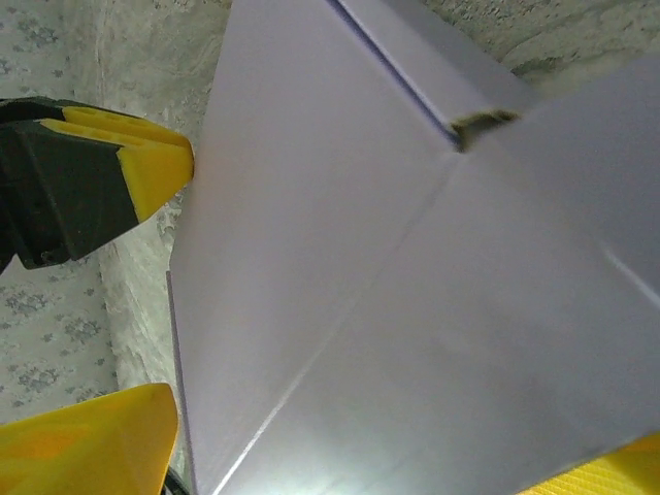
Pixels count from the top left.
**is pixel (100, 30) behind pixel (44, 68) depth-wise**
no

**Distance of pixel (97, 447) from the lens? Measure in centimetres.**
Pixel (97, 447) sits about 6.6 cm away.

**What's the range from the camera to pixel (71, 130)? Measure in centimetres.**
Roughly 17.4 cm.

**Does pixel (83, 134) sit beyond the 9 cm mark from the camera?**
yes

**between pixel (4, 229) and pixel (145, 129) which is further from camera**
pixel (145, 129)

**Please estimate how far pixel (100, 30) lies from pixel (4, 229). Measure in centimetres.**
About 38.0 cm, straight-line.

